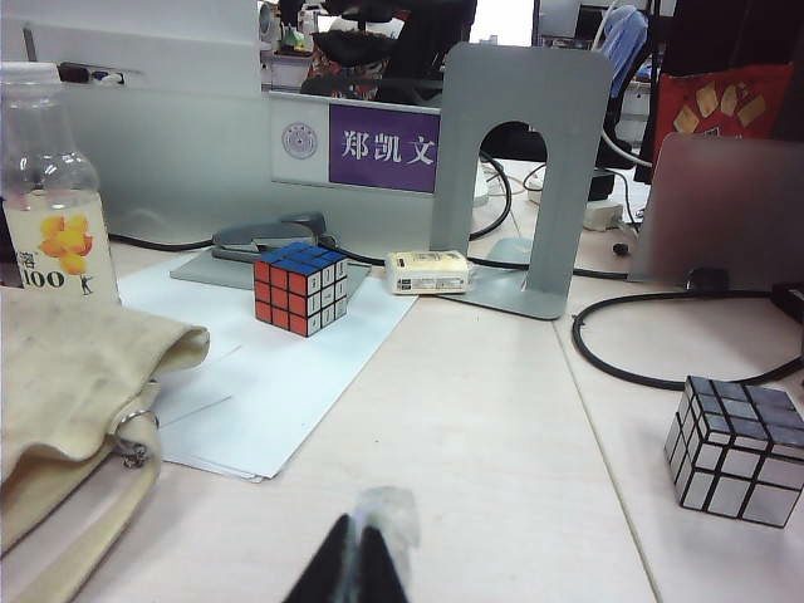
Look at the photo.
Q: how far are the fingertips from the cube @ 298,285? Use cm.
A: 38.1 cm
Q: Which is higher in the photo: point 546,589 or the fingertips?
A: the fingertips
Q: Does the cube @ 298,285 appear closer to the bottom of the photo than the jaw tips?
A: no
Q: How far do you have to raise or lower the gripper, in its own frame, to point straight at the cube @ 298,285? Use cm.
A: down: 15.1 cm
